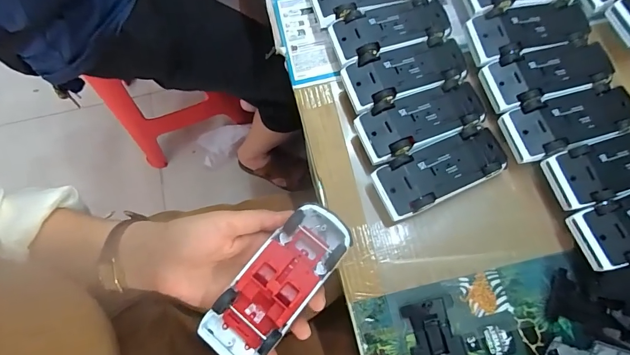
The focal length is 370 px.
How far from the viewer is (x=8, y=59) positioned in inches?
25.24

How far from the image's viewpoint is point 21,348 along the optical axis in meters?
0.22

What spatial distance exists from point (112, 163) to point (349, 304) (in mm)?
1228

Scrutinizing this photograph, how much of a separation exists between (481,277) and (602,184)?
0.13 metres

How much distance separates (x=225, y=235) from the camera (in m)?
0.28

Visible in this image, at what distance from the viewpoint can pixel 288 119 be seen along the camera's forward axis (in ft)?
2.50

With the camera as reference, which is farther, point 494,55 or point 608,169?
point 494,55

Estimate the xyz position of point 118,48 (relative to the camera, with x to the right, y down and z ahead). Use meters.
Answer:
(-0.332, -0.219, 0.623)

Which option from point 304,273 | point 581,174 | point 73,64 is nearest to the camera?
point 304,273

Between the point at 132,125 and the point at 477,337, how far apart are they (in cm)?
94.5

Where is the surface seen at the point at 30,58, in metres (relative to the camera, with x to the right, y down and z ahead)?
(-0.476, -0.199, 0.615)

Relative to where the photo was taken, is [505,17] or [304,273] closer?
[304,273]

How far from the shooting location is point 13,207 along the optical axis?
32.4 centimetres

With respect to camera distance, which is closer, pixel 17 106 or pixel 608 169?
pixel 608 169

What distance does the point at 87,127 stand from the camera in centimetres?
127.7

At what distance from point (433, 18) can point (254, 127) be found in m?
0.72

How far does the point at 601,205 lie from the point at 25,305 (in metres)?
0.45

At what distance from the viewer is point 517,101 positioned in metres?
0.35

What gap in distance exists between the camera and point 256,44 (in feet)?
2.28

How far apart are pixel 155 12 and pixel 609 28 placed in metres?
0.65

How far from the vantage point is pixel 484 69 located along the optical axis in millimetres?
372

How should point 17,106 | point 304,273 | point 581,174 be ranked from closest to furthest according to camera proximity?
point 304,273 → point 581,174 → point 17,106

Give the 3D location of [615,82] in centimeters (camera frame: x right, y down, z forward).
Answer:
(29.2, -9.2, 35.7)
